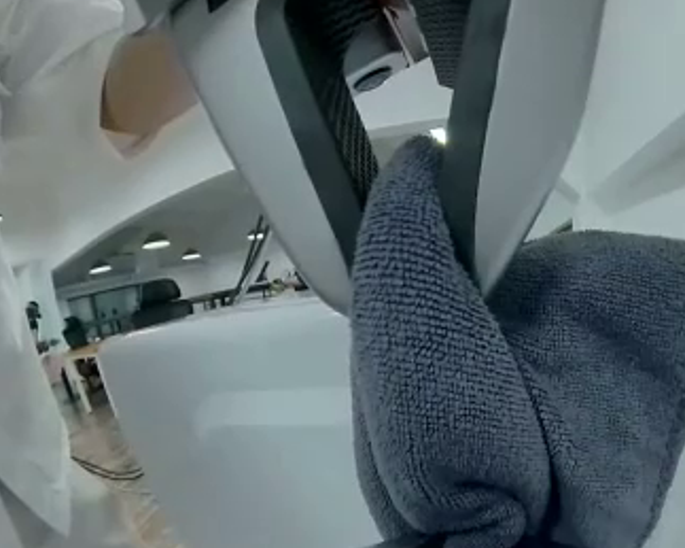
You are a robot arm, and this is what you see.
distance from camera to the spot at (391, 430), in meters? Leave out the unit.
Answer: 0.070
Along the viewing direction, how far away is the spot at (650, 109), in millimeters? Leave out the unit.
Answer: 872
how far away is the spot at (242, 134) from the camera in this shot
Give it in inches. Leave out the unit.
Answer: 2.9
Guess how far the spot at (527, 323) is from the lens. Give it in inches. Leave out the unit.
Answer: 2.8
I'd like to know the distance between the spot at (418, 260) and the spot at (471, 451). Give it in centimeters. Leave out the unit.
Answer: 4.6
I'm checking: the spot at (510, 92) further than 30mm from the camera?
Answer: yep
